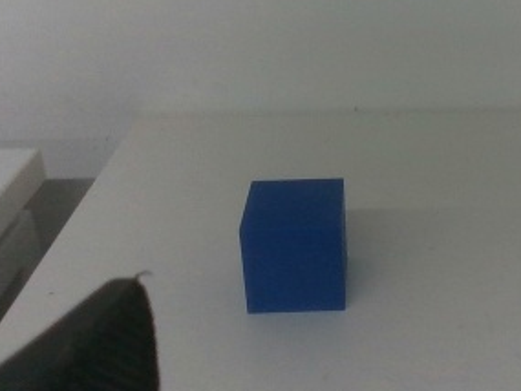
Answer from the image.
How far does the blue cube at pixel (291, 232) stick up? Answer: Its top is 53 millimetres up.
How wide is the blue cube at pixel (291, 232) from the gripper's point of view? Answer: Something like 50 millimetres.
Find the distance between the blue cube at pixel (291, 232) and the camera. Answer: The depth is 404 millimetres.
